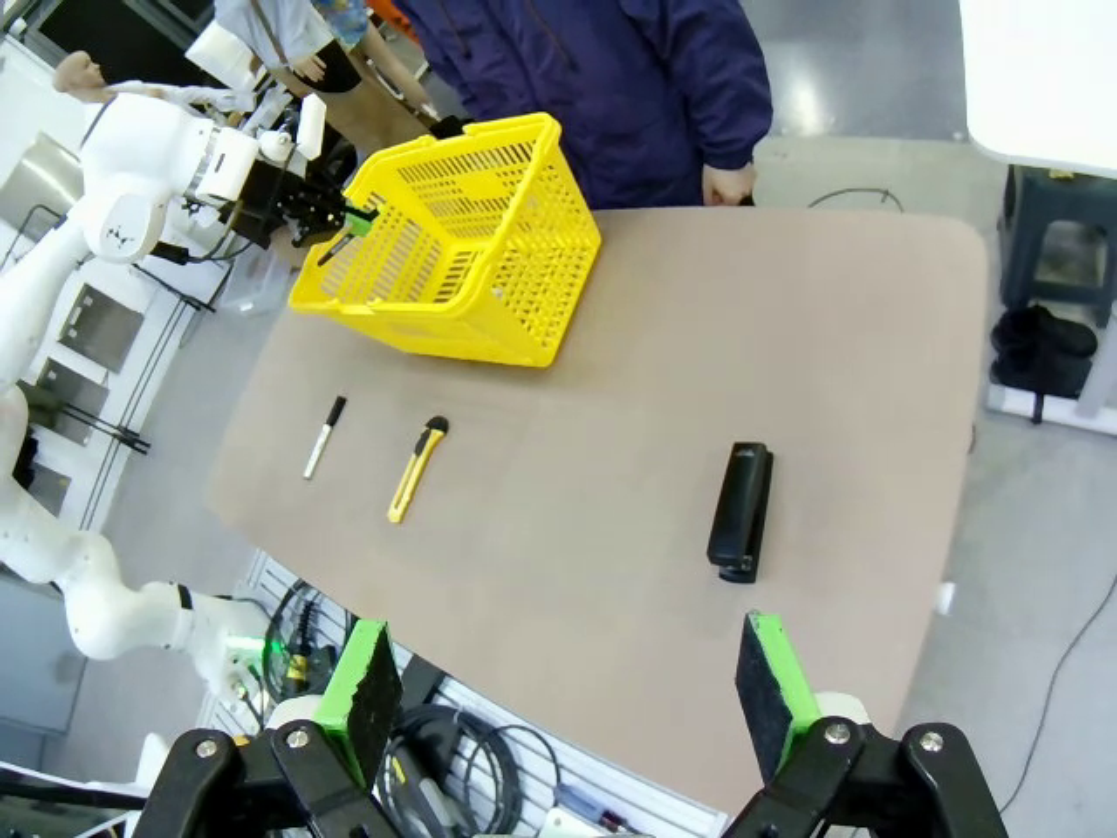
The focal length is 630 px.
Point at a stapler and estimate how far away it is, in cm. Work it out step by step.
Position in the image: (742, 508)
Endpoints: (716, 508), (765, 515)
Size in pixels = sqrt((765 - 716)**2 + (515 - 508)**2) = 49 px
Physical size ~ 4.2 cm
Depth = focal length * physical size / size in pixels = 630 * 4.2 / 49 = 54.0 cm
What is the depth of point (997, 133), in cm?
54.2
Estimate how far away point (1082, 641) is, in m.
0.940
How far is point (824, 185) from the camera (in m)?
1.697
